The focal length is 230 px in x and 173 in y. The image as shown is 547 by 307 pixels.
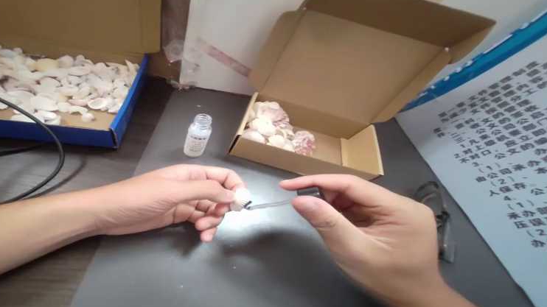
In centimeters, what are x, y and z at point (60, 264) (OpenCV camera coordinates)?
(-16.0, 11.3, 13.1)

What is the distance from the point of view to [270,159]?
28.2 centimetres

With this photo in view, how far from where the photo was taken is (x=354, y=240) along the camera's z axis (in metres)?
0.149

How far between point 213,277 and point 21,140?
255 mm

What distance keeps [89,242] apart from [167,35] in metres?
0.325

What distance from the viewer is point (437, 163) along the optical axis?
43.0cm

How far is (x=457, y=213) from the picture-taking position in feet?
1.246

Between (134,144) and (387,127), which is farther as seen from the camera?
(387,127)

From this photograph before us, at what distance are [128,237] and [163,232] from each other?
0.099 ft

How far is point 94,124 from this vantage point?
232 millimetres

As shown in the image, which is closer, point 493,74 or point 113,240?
point 113,240

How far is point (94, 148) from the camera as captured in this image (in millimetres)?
215

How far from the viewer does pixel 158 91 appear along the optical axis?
324 millimetres

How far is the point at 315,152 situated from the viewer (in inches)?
13.92

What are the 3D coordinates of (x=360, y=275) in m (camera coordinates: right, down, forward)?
(0.052, 0.100, 0.155)

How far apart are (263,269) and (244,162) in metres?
0.157

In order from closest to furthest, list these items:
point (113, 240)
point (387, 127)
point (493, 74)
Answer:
point (113, 240), point (493, 74), point (387, 127)

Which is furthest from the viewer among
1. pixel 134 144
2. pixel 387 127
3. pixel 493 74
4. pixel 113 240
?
pixel 387 127

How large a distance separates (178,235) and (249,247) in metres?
0.068

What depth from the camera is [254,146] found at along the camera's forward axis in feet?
0.891

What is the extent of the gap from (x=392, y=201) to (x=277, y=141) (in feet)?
0.555

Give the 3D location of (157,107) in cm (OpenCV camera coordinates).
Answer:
(-15.8, -8.6, 30.0)
